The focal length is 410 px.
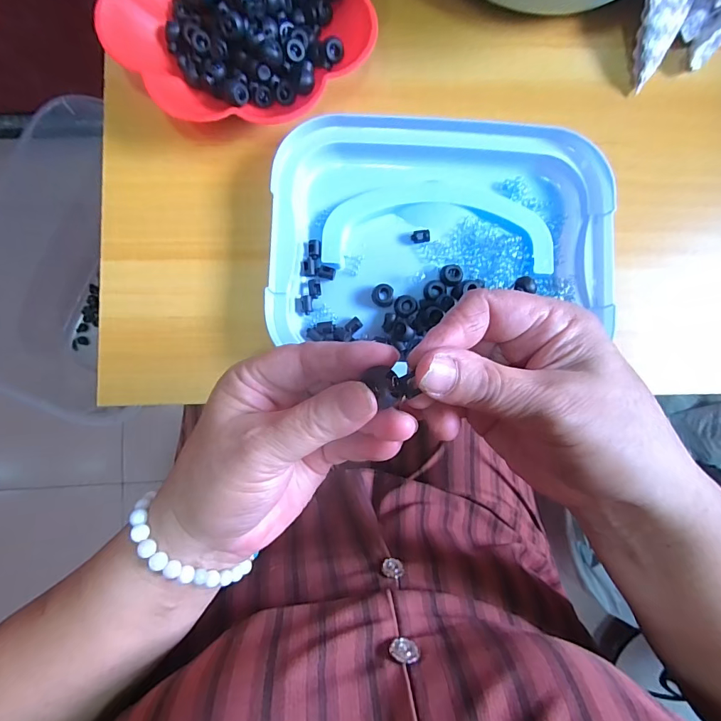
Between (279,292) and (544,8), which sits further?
(544,8)

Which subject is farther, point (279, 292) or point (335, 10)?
point (335, 10)

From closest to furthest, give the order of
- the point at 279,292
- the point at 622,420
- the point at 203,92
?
the point at 622,420 < the point at 279,292 < the point at 203,92

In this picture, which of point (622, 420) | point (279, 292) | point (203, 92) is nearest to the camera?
point (622, 420)

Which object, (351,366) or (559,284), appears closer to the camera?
(351,366)

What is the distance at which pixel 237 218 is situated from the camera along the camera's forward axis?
0.337 m

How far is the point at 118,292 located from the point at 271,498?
0.245 metres

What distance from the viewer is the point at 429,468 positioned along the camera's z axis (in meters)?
0.402

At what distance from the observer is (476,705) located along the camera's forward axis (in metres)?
0.172

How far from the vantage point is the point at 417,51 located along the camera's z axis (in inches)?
14.29

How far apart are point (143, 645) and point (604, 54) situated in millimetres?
563

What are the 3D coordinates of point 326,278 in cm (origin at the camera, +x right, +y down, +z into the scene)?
(-2.8, -6.6, 32.6)

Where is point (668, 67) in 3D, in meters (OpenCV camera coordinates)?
(0.283, -0.269, 0.372)

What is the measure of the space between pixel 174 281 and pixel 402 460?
0.277 meters

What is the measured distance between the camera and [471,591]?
0.262 metres

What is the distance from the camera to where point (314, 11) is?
0.338 metres

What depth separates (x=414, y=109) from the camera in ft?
1.150

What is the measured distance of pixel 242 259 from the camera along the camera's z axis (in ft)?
1.090

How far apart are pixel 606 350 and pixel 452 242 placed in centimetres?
19.5

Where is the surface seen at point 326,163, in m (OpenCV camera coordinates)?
(-0.027, -0.158, 0.324)

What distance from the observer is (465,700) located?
0.174 metres

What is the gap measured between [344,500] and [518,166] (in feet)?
1.052

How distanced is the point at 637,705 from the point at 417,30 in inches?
19.43
